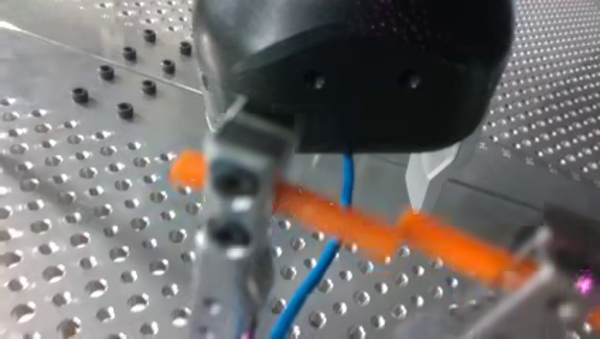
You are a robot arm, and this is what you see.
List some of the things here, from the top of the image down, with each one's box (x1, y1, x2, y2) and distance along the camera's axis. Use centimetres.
- black screw: [143, 30, 156, 44]; 33.4 cm
- black screw: [180, 41, 192, 56]; 33.3 cm
- black screw: [123, 47, 137, 61]; 31.3 cm
- black screw: [161, 59, 175, 75]; 31.3 cm
- black screw: [98, 65, 115, 81]; 29.2 cm
- black screw: [142, 81, 157, 96]; 29.1 cm
- black screw: [72, 88, 89, 105]; 27.0 cm
- black screw: [117, 102, 134, 120]; 27.5 cm

